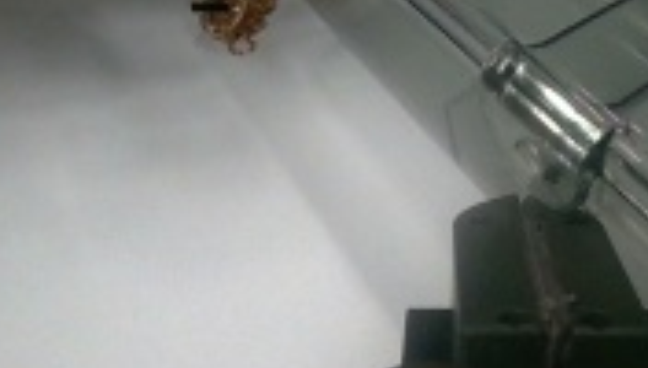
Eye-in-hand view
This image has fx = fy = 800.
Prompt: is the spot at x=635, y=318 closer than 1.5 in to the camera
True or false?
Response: false

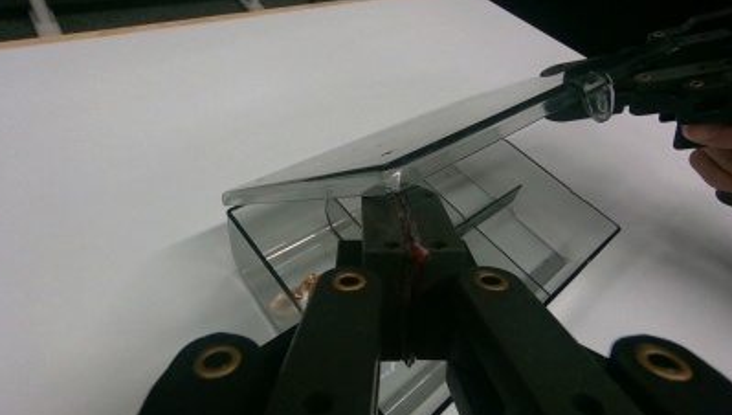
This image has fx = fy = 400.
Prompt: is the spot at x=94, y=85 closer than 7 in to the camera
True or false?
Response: false

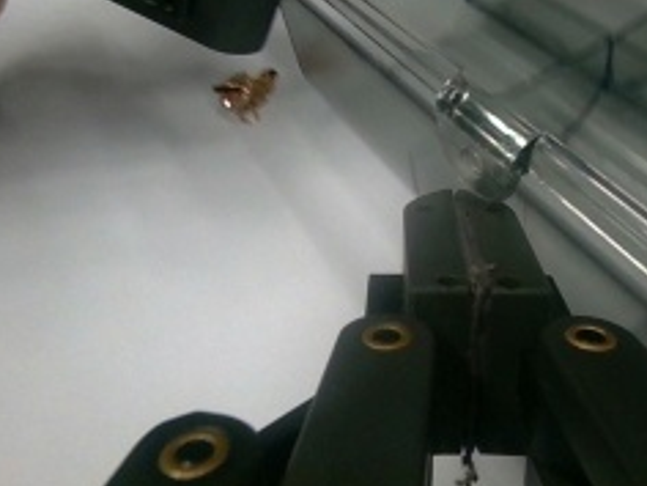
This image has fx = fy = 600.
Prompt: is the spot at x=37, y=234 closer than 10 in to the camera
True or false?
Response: true

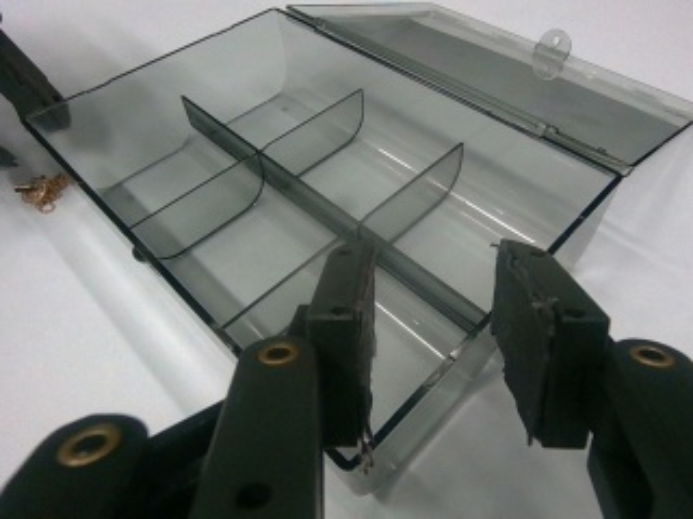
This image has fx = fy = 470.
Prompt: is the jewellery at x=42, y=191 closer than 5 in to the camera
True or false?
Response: false

